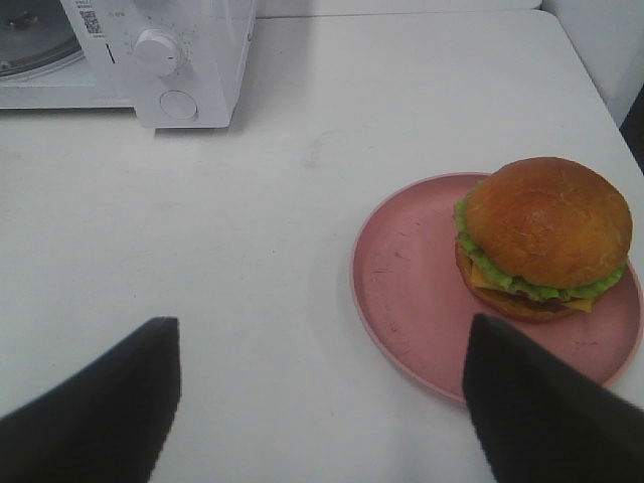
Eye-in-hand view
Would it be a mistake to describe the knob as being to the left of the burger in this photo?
no
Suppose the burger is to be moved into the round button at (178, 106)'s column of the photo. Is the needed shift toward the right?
no
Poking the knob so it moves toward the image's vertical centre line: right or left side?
left
